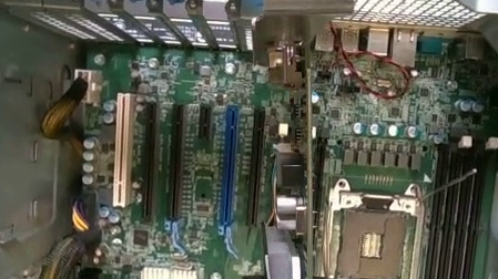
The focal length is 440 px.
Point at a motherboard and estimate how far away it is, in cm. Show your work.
Position in the image: (195, 130)
Edge pixels: (83, 185), (489, 177)
Size in the image = √((489 - 83)² + (185 - 177)²) = 406 px
Physical size ≈ 31.5 cm
Depth = focal length × physical size / size in the image = 440 × 31.5 / 406 = 34.1 cm
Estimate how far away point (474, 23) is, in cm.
27.6
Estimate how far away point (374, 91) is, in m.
0.33
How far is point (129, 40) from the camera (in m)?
0.32
